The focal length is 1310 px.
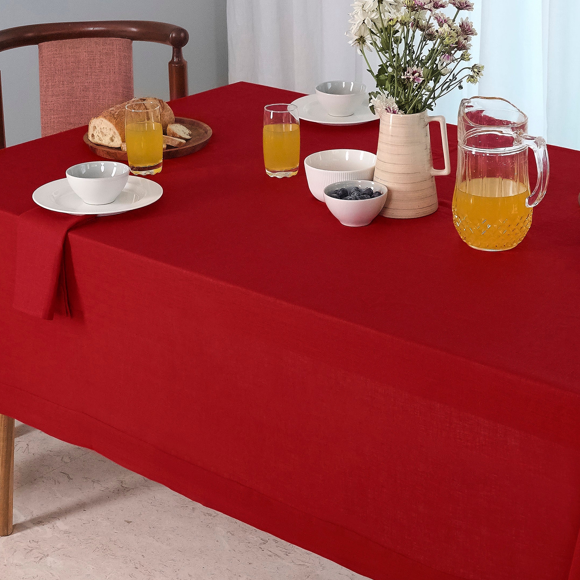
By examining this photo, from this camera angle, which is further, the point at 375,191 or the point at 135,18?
the point at 135,18

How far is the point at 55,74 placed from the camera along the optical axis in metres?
3.09

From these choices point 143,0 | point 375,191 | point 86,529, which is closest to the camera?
point 375,191

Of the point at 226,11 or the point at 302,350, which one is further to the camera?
the point at 226,11

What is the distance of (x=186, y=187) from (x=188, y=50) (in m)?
2.41

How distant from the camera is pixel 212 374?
6.66ft

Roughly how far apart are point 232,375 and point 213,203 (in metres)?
0.42

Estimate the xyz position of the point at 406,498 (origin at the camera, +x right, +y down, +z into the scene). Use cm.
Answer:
(16, 29, 183)

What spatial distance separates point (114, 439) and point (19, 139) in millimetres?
2133

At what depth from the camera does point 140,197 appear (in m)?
2.29

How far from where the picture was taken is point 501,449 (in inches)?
66.6

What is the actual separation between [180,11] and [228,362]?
2869 mm

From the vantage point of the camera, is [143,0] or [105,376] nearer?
[105,376]

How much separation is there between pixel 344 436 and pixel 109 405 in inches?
20.8

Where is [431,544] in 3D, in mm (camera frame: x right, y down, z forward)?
(199, 359, 1826)

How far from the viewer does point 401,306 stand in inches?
73.1

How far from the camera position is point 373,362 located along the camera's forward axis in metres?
1.79

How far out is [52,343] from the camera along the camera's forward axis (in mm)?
2288

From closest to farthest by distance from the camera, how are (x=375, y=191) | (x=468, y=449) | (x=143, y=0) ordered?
1. (x=468, y=449)
2. (x=375, y=191)
3. (x=143, y=0)

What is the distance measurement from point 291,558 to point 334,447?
2.43ft

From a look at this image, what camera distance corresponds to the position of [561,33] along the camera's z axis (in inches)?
148

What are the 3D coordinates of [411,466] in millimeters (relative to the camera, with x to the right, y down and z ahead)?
(168, 245, 1801)

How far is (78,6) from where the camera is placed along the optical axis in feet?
14.0
